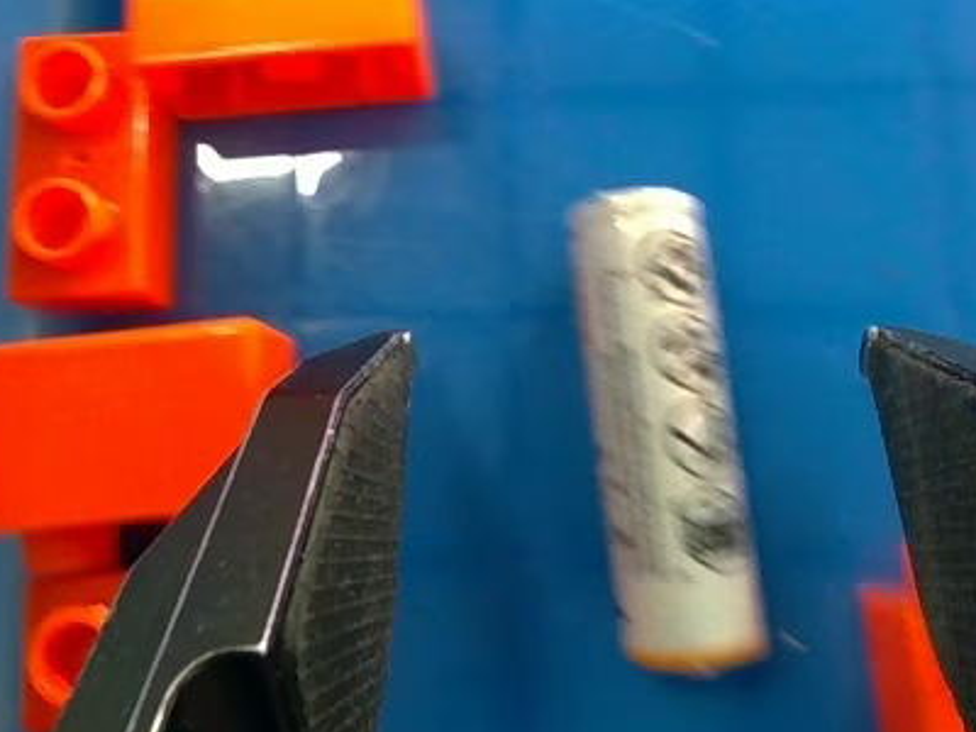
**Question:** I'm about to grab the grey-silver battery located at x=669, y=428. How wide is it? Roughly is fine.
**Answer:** 16 millimeters

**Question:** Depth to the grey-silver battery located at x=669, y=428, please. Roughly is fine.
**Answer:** 106 millimeters

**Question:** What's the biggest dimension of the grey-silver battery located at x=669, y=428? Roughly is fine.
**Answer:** 54 millimeters

